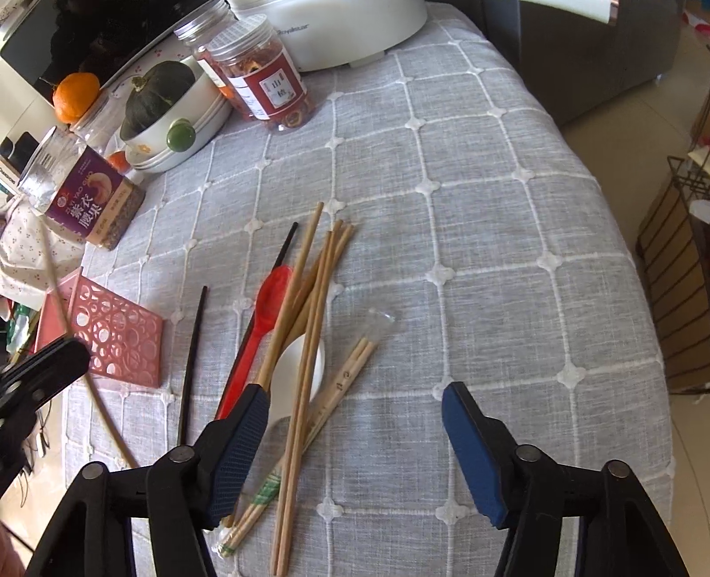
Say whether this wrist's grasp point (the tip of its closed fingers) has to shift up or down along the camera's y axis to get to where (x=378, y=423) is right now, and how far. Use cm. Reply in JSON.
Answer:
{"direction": "down", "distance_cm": 3.5}

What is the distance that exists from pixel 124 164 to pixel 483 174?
47.2 cm

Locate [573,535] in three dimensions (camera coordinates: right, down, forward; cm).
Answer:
(12.1, 13.2, 11.5)

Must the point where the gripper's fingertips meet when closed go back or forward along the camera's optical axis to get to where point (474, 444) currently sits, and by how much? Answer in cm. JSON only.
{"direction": "back", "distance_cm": 4.7}

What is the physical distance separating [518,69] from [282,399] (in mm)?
514

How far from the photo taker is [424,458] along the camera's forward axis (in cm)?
16.4

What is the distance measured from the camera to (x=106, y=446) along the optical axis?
236mm

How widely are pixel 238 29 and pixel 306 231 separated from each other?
0.648 ft

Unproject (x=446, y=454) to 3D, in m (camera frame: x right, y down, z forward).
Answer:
(0.049, 0.086, 0.161)

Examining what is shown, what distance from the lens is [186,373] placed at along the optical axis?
22.9 centimetres

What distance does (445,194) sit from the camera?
21.7 cm

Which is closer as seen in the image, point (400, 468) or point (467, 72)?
point (400, 468)

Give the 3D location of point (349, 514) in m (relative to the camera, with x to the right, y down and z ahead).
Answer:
(-0.004, 0.127, 0.162)

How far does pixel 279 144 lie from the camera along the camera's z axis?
29.1cm

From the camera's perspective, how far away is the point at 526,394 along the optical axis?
15.8 cm

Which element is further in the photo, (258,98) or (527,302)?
(258,98)

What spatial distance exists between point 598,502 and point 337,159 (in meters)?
0.278

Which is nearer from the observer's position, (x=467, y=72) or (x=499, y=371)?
(x=499, y=371)

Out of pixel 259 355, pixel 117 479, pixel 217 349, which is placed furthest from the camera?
pixel 217 349

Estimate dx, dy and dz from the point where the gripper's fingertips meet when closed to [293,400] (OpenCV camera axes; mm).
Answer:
(-38, 24, 56)

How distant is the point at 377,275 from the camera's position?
0.698 feet

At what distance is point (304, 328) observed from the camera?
214 millimetres

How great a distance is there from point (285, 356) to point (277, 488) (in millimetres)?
87

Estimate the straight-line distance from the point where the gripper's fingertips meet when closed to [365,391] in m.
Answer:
0.062

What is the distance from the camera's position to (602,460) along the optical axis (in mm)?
127

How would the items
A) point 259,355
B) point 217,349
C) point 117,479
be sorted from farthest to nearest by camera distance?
1. point 217,349
2. point 259,355
3. point 117,479

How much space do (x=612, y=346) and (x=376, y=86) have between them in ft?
1.006
